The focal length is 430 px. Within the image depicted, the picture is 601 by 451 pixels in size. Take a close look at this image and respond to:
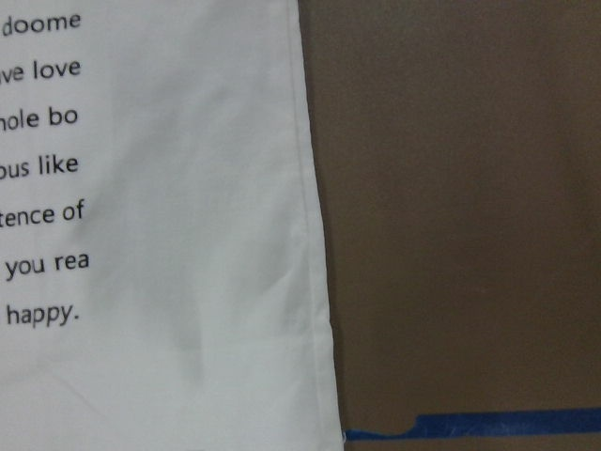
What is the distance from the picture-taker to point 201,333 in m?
0.190

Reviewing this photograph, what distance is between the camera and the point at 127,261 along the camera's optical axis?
0.194 metres

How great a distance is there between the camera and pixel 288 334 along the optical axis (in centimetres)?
18.8

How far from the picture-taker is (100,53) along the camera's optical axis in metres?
0.200

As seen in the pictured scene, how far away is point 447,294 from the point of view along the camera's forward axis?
18.5 cm

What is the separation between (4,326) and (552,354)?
241 mm

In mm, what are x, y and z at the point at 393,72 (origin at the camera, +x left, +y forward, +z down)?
(-40, 191, -66)

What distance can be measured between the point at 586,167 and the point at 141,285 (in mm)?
198

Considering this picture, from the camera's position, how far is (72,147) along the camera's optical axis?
7.82 inches

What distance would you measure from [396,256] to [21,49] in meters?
0.198

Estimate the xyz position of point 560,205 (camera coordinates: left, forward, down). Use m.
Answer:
(-0.109, 0.183, -0.008)

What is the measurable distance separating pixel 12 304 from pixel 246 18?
168 mm

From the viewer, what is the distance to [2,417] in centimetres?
19.6

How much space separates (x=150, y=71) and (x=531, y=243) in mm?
183

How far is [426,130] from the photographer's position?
18.8 centimetres

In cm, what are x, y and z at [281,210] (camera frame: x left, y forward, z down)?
(0.9, 18.9, -0.6)

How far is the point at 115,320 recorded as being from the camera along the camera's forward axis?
0.193 m

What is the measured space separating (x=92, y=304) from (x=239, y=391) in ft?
0.250
